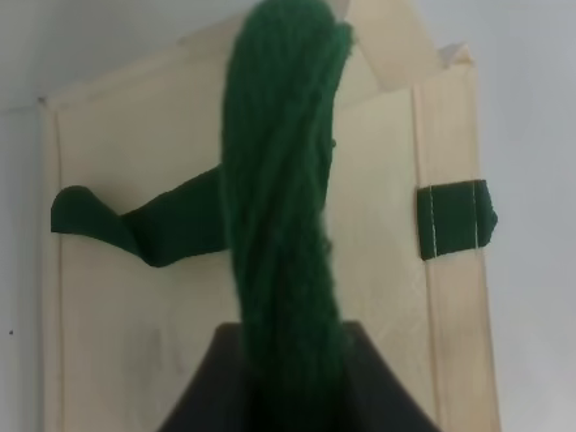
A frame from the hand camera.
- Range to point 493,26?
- Approximately 52.0 centimetres.
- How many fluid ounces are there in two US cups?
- There are 16 US fluid ounces in two US cups.
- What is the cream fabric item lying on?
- The cream fabric item is lying on a pale grey surface.
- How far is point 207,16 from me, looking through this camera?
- 50.1 centimetres.
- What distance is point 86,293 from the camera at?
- The camera is 44.7 centimetres from point 86,293.
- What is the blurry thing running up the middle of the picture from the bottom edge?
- It looks like a dark green strap of fabric.
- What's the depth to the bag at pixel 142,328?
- Approximately 43.5 centimetres.
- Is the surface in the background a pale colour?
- Yes, the background surface is a pale grey.
